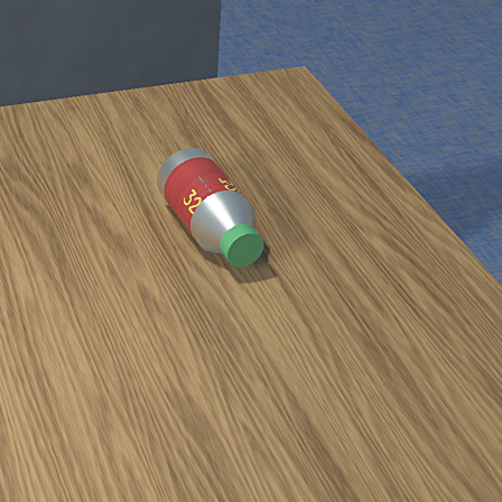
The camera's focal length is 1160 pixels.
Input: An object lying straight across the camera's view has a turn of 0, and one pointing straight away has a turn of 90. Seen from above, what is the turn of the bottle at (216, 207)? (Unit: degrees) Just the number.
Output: 63
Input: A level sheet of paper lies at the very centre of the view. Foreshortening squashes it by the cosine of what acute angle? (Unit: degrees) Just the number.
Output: 54
